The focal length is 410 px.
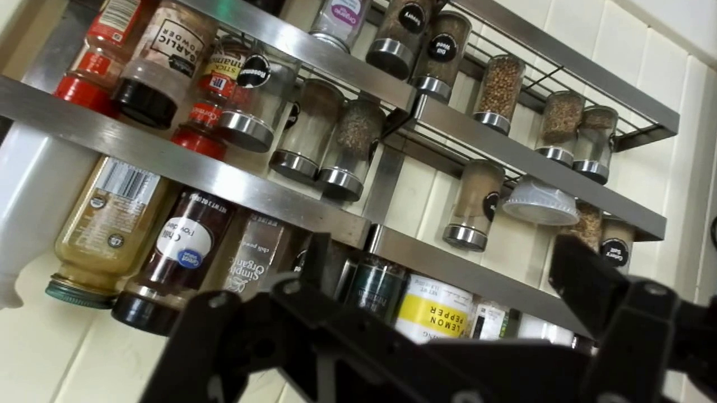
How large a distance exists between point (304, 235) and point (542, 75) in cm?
33.5

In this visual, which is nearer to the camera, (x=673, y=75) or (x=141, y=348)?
(x=141, y=348)

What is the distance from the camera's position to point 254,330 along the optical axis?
0.365ft

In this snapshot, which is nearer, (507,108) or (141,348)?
(141,348)

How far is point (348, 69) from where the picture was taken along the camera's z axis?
335 millimetres

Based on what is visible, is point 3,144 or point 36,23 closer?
point 3,144

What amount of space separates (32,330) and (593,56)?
688 mm

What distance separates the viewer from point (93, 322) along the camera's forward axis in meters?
0.332

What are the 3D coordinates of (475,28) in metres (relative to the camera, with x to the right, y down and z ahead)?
(0.117, -0.179, 0.422)

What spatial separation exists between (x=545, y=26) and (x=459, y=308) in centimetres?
40.3

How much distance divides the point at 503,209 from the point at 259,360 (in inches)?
16.03

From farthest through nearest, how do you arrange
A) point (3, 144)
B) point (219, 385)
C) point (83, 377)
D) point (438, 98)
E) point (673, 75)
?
1. point (673, 75)
2. point (438, 98)
3. point (83, 377)
4. point (3, 144)
5. point (219, 385)

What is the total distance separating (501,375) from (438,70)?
358mm

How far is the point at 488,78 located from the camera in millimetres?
452

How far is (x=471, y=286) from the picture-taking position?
1.154ft

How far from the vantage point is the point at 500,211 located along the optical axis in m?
0.471

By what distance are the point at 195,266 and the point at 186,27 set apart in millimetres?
180

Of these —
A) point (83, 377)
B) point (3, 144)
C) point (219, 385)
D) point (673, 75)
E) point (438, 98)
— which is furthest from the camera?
point (673, 75)

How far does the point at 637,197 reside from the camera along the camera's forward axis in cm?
55.1

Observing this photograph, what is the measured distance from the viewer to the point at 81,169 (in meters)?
0.283

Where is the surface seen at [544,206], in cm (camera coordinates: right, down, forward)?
(17.7, 0.4, 39.9)

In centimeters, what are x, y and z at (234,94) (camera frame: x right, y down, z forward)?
(-10.1, -8.6, 32.7)

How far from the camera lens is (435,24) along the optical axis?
1.337 ft
